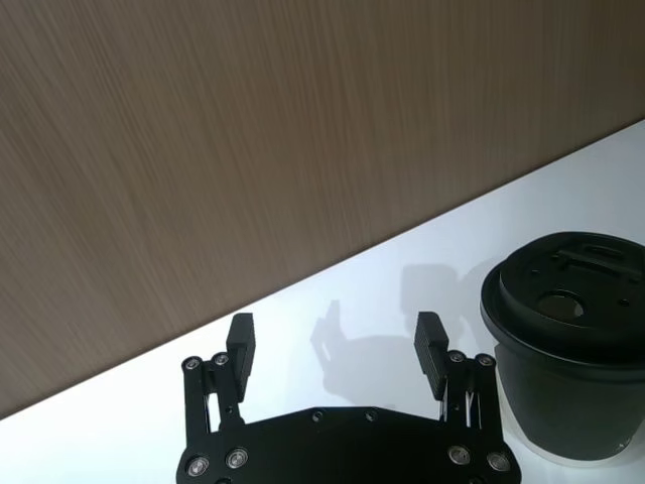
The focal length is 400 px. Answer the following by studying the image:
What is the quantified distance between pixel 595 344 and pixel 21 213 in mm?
360

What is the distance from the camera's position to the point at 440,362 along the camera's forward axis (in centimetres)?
15.6

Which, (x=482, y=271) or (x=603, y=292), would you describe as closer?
(x=603, y=292)

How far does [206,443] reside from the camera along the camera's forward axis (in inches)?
4.56

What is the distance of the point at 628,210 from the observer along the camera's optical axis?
0.406m

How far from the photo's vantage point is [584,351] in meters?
0.160

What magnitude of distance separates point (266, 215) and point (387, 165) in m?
0.141

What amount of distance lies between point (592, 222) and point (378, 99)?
250mm

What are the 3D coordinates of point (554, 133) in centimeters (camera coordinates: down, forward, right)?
(-14.6, 52.1, 30.9)

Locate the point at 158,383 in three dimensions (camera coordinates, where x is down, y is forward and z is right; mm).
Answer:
(118, 333, -138)

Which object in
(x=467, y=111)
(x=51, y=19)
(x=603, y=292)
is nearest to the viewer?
(x=603, y=292)

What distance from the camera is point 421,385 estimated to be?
10.97 inches

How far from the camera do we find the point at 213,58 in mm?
305

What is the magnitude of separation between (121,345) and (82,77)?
0.228 metres

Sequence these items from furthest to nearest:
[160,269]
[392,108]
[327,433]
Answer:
1. [392,108]
2. [160,269]
3. [327,433]

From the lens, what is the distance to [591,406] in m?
0.173

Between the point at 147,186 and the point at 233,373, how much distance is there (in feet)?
0.719

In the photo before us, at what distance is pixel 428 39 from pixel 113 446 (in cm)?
44.2

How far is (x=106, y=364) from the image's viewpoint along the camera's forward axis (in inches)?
14.29

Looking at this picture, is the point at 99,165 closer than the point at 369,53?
Yes

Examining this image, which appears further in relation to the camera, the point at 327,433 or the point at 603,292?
the point at 603,292

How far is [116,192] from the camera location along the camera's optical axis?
12.25 inches

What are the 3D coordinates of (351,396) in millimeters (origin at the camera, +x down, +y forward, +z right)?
(109, 284, 21)
